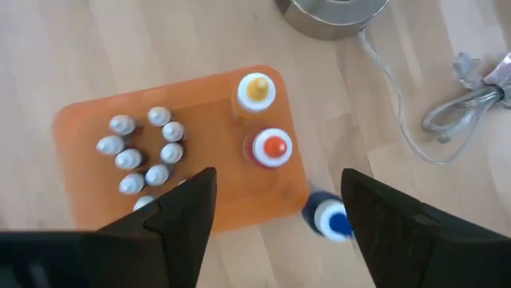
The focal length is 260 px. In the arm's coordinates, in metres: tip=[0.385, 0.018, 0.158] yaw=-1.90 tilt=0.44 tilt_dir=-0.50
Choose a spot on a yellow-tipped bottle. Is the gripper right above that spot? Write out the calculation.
Yellow-tipped bottle: pixel (255, 90)
Spot straight below the gripper: (252, 173)
Gap right in the image ≈ -0.005 m
Gap up in the image ≈ 0.061 m
Image right, in the arm's axes = (cos(yaw), sin(yaw)) = (cos(-1.90), sin(-1.90)) = (-0.323, -0.946)
Image up, in the arm's axes = (-sin(yaw), cos(yaw)) = (0.946, -0.323)
Move = gap right × image right + gap up × image up = -0.005 × (-0.323, -0.946) + 0.061 × (0.946, -0.323) = (0.059, -0.015) m
Target = tip + move = (0.385, 0.018) + (0.059, -0.015) = (0.444, 0.003) m
Distance to move = √(0.059² + (-0.015)²) = 0.061 m
Lined up (within 0.02 m)? 0.061 ≥ 0.02, so no
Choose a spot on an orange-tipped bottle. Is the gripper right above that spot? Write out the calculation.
Orange-tipped bottle: pixel (272, 148)
Spot straight below the gripper: (252, 173)
Gap right in the image ≈ 0.006 m
Gap up in the image ≈ 0.021 m
Image right, in the arm's axes = (cos(yaw), sin(yaw)) = (cos(-1.90), sin(-1.90)) = (-0.323, -0.946)
Image up, in the arm's axes = (-sin(yaw), cos(yaw)) = (0.946, -0.323)
Move = gap right × image right + gap up × image up = 0.006 × (-0.323, -0.946) + 0.021 × (0.946, -0.323) = (0.018, -0.012) m
Target = tip + move = (0.385, 0.018) + (0.018, -0.012) = (0.403, 0.006) m
Distance to move = √(0.018² + (-0.012)²) = 0.022 m
Lined up (within 0.02 m)? 0.022 ≥ 0.02, so no
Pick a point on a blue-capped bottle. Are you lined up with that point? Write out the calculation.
Blue-capped bottle: pixel (329, 218)
Spot straight below the gripper: (252, 173)
Gap right in the image ≈ 0.051 m
Gap up in the image ≈ -0.028 m
Image right, in the arm's axes = (cos(yaw), sin(yaw)) = (cos(-1.90), sin(-1.90)) = (-0.323, -0.946)
Image up, in the arm's axes = (-sin(yaw), cos(yaw)) = (0.946, -0.323)
Move = gap right × image right + gap up × image up = 0.051 × (-0.323, -0.946) + (-0.028) × (0.946, -0.323) = (-0.043, -0.039) m
Target = tip + move = (0.385, 0.018) + (-0.043, -0.039) = (0.342, -0.021) m
Distance to move = √((-0.043)² + (-0.039)²) = 0.058 m
Lined up (within 0.02 m)? 0.058 ≥ 0.02, so no
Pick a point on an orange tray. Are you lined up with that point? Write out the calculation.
Orange tray: pixel (192, 167)
Spot straight below the gripper: (252, 173)
Gap right in the image ≈ -0.064 m
Gap up in the image ≈ 0.007 m
Image right, in the arm's axes = (cos(yaw), sin(yaw)) = (cos(-1.90), sin(-1.90)) = (-0.323, -0.946)
Image up, in the arm's axes = (-sin(yaw), cos(yaw)) = (0.946, -0.323)
Move = gap right × image right + gap up × image up = -0.064 × (-0.323, -0.946) + 0.007 × (0.946, -0.323) = (0.027, 0.058) m
Target = tip + move = (0.385, 0.018) + (0.027, 0.058) = (0.412, 0.076) m
Distance to move = √(0.027² + 0.058²) = 0.064 m
Lined up (within 0.02 m)? 0.064 ≥ 0.02, so no
